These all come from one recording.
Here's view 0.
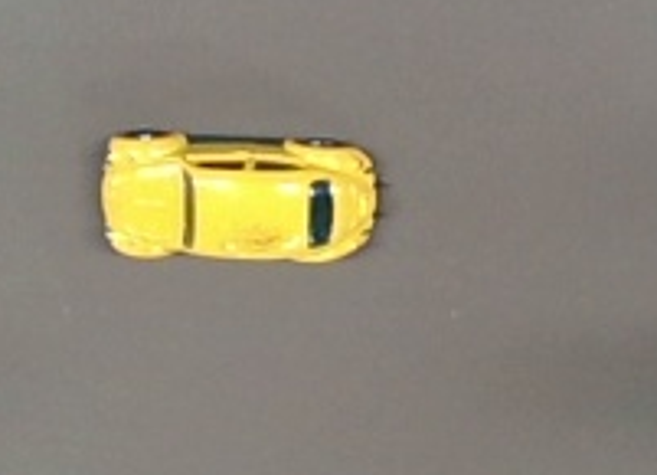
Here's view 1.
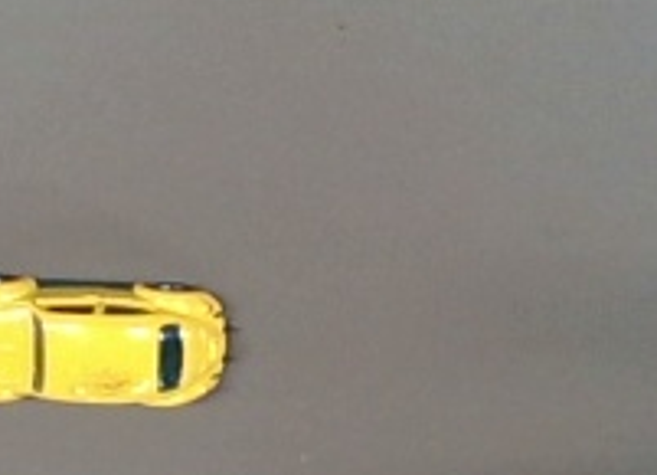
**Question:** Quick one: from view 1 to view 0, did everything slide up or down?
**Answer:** up

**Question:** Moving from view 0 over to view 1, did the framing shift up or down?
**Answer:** up

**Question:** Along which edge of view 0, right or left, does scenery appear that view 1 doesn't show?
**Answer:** left

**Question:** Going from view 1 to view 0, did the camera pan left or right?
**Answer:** left

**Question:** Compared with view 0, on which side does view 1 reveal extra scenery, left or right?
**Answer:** right

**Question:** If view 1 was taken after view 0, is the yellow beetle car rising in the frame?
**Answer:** no

